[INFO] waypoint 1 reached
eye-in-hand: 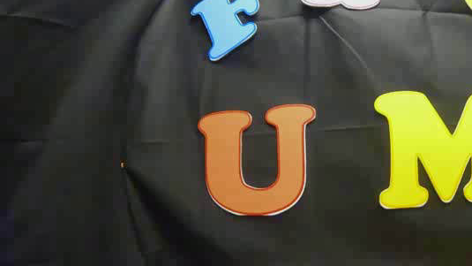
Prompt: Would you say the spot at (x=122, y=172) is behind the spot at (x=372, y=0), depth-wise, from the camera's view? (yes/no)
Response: Yes

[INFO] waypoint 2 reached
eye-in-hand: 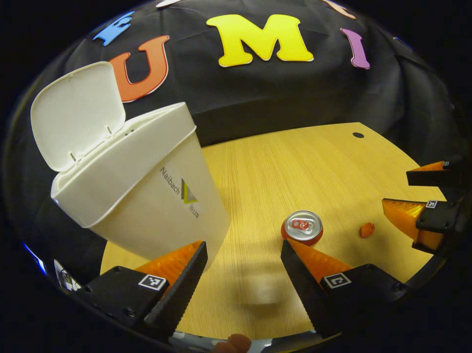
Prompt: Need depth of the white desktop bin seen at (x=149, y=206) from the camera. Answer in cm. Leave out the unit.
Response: 13.3

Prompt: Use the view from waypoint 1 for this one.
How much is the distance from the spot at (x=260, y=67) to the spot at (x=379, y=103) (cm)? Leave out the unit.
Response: 33.3

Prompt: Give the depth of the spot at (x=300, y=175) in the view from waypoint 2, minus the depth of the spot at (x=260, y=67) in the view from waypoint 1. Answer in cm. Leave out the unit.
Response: -35.7

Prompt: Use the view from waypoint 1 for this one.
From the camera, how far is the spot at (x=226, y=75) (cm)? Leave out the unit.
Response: 79.0

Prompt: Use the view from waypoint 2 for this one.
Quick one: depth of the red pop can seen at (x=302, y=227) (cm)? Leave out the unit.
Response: 17.6

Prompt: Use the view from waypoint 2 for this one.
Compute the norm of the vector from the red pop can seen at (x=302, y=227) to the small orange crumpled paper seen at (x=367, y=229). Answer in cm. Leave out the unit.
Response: 17.5

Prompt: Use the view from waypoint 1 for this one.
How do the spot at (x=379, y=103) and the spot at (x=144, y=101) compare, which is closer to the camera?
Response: spot at (x=379, y=103)

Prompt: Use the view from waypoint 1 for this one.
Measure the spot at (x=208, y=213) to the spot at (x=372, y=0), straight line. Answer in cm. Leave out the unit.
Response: 78.7

